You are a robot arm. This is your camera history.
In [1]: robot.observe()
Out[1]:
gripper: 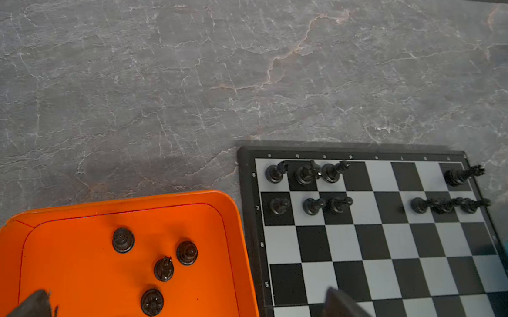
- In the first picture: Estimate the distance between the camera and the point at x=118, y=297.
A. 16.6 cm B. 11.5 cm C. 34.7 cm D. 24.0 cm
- D
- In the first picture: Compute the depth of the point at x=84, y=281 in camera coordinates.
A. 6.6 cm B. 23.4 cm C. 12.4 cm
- B
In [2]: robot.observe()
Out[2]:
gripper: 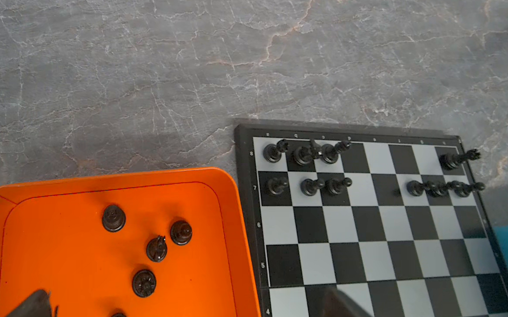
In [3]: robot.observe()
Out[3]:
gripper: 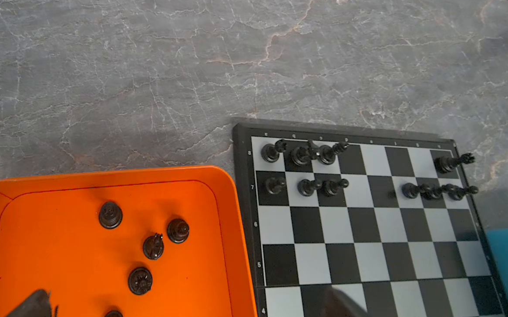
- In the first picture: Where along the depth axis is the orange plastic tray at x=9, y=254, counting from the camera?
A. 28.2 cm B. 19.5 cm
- B
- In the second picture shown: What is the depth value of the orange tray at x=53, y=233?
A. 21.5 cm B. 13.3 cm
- A
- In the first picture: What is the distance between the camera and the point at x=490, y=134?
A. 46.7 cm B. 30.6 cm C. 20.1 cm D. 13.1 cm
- A
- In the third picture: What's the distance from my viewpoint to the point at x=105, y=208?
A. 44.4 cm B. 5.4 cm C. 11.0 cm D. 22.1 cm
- D
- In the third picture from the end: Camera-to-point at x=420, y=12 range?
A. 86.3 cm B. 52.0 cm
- B
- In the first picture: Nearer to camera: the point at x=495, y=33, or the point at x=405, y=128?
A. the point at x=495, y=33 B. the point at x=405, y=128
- B
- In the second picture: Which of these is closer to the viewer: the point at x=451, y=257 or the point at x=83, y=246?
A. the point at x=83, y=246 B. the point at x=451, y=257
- A
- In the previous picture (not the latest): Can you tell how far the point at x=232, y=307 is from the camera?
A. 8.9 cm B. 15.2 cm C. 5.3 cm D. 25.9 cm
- D
